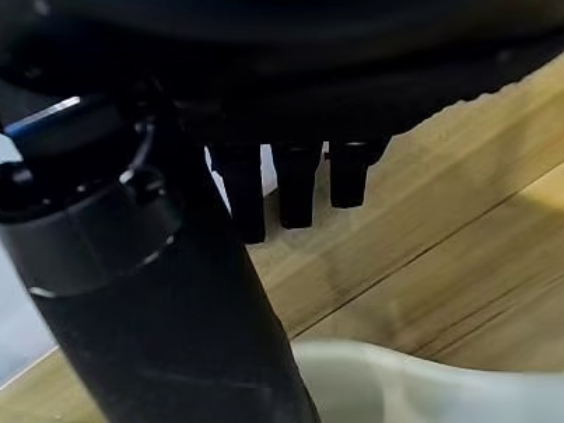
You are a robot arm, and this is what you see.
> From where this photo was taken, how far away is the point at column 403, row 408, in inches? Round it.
Relative to the camera, the point at column 403, row 408 sits at a depth of 7 inches.
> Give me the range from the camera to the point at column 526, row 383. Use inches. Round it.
The depth of the point at column 526, row 383 is 6 inches.
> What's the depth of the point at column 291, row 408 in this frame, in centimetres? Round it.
The point at column 291, row 408 appears at a camera distance of 8 centimetres.
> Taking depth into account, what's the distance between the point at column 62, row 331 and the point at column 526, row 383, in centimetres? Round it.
Measured in 3D, the distance from the point at column 62, row 331 to the point at column 526, row 383 is 16 centimetres.
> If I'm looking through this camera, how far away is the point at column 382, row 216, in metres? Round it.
In this image, the depth of the point at column 382, row 216 is roughly 0.21 metres.
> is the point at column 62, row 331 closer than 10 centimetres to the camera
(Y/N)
Y.
